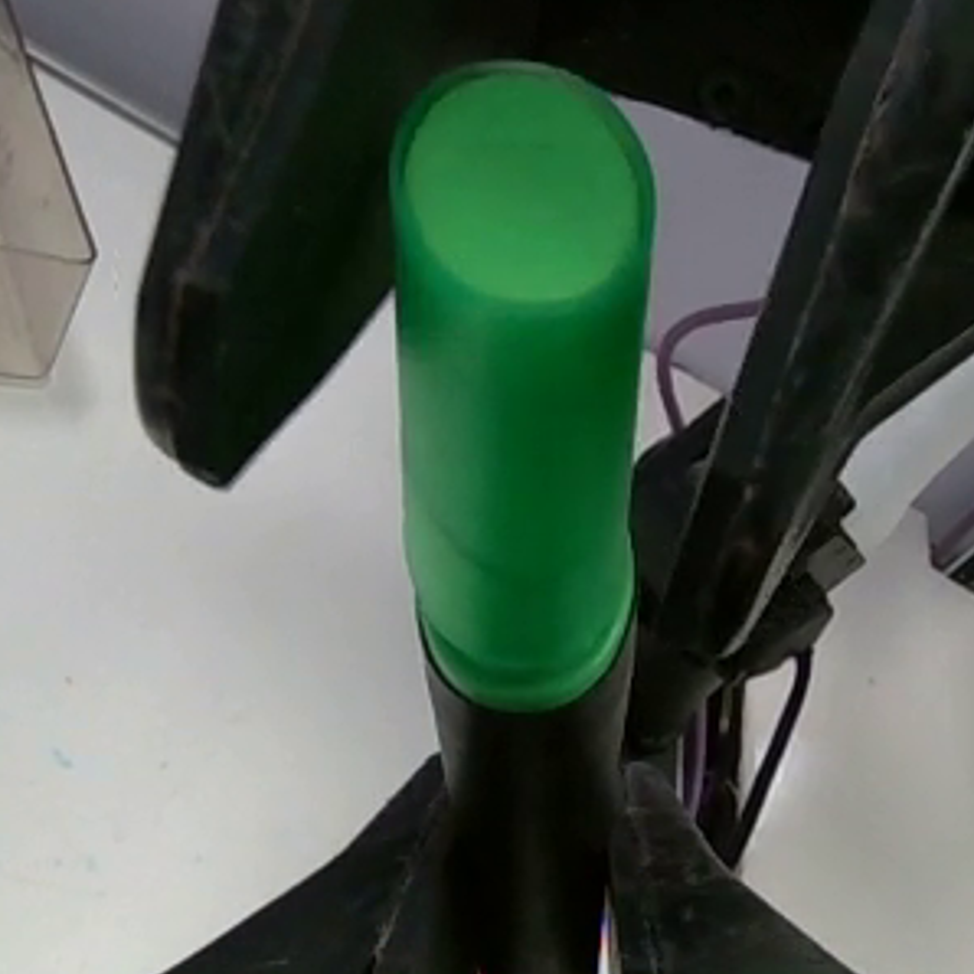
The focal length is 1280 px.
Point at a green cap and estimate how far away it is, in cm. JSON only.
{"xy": [524, 201], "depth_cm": 7.1}
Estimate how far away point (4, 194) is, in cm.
53.3
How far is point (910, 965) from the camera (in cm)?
56.1
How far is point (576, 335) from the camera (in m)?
0.072
